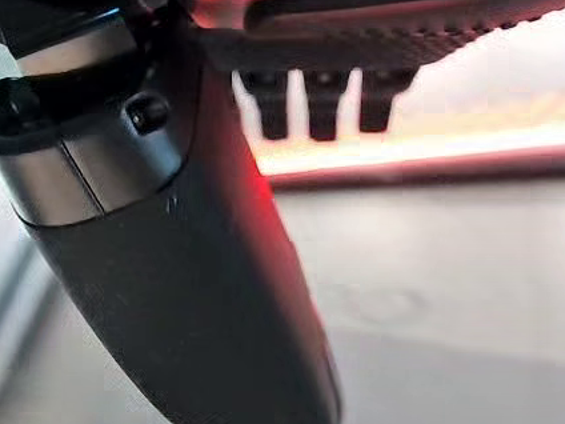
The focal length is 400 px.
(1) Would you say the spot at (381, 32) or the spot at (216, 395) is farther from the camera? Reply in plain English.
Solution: Measured from the camera, the farther of the spot at (381, 32) and the spot at (216, 395) is the spot at (216, 395).
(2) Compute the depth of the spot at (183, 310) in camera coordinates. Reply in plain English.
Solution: The distance from the camera to the spot at (183, 310) is 7.5cm.
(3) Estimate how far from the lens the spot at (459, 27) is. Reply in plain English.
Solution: The depth of the spot at (459, 27) is 5.4cm.
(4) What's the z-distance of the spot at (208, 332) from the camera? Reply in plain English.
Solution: Along the camera's viewing axis, the spot at (208, 332) is 7.9cm out.
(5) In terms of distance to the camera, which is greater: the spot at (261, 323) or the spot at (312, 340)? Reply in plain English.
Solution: Of the spot at (261, 323) and the spot at (312, 340), the more remote from the camera is the spot at (312, 340).
